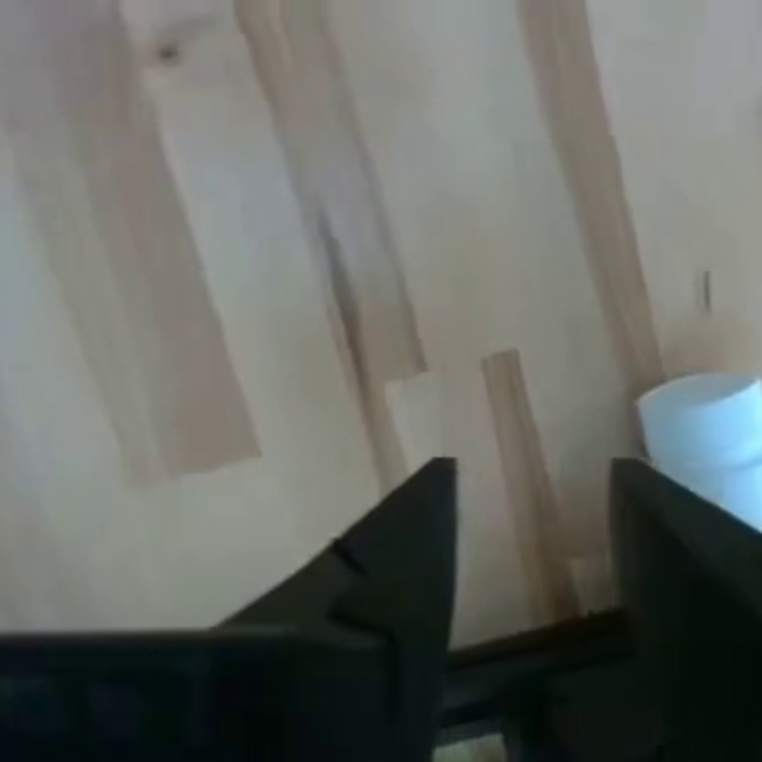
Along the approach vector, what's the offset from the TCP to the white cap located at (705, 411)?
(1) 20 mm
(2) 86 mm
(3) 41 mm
2

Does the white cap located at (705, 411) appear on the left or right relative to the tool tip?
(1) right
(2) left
1

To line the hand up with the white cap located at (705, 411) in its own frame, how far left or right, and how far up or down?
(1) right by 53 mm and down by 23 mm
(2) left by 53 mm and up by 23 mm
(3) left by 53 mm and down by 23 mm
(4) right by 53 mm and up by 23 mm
1

